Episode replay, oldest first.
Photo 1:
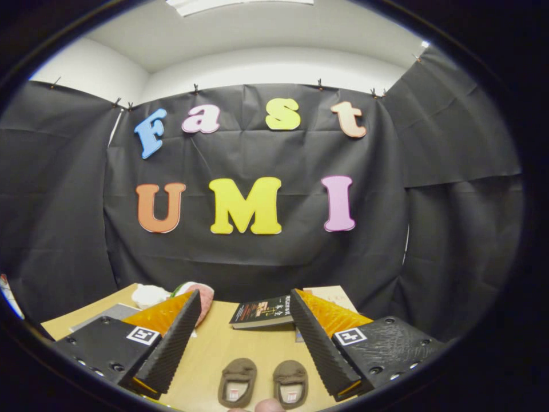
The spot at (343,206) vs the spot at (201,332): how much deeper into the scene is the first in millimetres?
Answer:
around 405 mm
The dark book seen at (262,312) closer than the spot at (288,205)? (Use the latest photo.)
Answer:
yes
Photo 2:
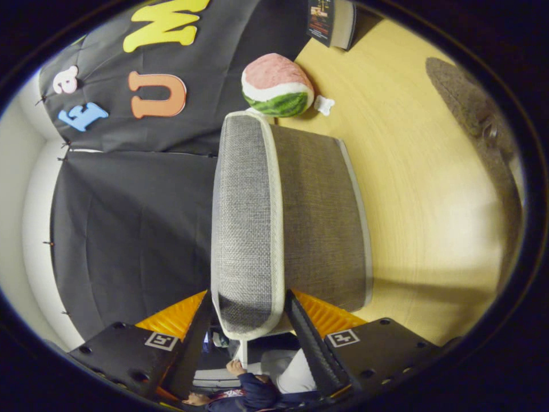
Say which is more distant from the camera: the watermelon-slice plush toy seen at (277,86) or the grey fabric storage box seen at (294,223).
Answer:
the watermelon-slice plush toy
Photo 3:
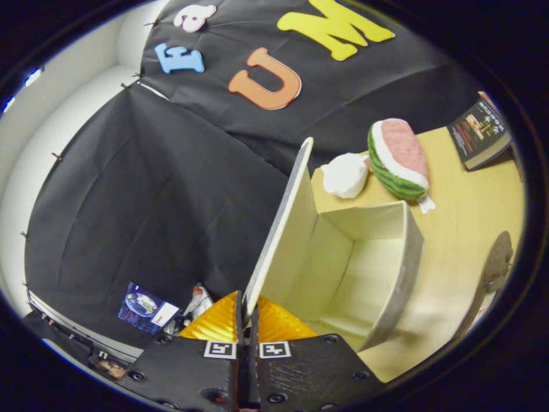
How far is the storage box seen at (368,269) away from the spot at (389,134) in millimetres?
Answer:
around 394 mm
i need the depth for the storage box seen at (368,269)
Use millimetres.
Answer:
around 372 mm
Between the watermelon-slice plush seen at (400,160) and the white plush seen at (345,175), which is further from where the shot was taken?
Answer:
the white plush
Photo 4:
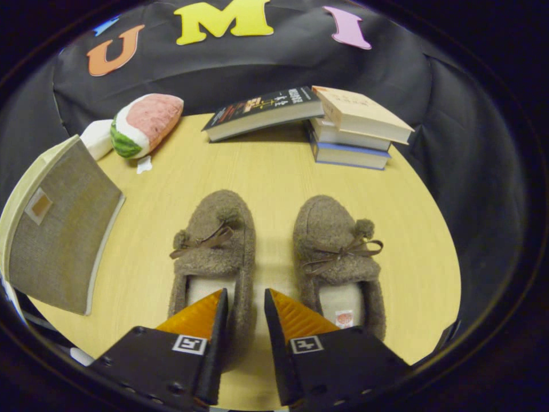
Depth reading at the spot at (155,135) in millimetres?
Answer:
around 327 mm
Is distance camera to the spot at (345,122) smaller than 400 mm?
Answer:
yes
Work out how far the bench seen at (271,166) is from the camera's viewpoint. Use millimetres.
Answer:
around 332 mm
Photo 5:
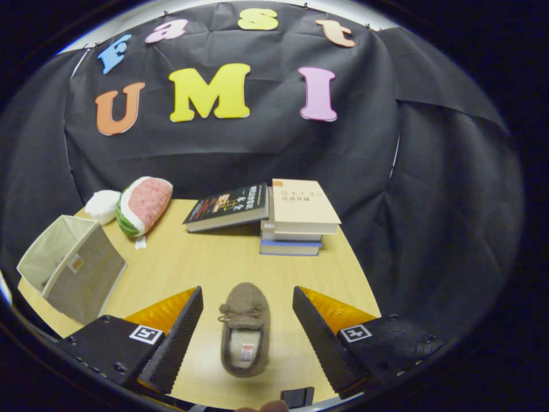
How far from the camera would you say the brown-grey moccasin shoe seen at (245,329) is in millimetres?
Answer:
around 233 mm
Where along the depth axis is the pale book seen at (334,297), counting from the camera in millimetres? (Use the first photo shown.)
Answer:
around 569 mm
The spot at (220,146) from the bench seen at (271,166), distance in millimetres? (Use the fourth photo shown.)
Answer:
around 138 mm
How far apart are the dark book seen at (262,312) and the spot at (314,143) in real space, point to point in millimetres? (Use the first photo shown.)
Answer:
around 907 mm
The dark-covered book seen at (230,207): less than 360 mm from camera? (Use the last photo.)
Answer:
no
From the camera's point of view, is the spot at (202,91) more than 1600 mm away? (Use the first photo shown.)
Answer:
no
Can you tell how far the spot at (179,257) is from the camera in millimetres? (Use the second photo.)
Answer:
around 923 mm
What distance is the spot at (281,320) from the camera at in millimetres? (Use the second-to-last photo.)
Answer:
around 92 mm
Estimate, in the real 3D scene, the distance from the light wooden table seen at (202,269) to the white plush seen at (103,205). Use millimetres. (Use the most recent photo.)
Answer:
around 476 mm
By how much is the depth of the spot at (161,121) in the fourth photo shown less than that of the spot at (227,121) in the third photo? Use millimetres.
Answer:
551 mm
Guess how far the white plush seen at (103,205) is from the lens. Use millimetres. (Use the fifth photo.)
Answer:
around 443 mm
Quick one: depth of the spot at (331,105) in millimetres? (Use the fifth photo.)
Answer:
around 657 mm
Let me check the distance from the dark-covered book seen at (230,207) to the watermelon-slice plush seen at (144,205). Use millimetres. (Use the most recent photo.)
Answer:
around 280 mm
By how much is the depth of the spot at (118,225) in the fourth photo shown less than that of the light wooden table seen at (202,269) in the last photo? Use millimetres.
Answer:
170 mm
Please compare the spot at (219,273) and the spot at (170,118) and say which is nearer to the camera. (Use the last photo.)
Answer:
the spot at (219,273)
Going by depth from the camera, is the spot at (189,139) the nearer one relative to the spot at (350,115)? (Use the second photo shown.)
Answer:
no
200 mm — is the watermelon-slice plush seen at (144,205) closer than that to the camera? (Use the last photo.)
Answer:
no
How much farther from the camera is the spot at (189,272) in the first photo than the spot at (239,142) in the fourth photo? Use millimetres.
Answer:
444 mm
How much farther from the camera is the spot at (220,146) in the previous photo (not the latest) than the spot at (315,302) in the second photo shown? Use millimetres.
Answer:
265 mm
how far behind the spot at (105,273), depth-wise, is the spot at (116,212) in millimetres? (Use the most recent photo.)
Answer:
around 141 mm
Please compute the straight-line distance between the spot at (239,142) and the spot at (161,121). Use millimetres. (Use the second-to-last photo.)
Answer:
around 212 mm
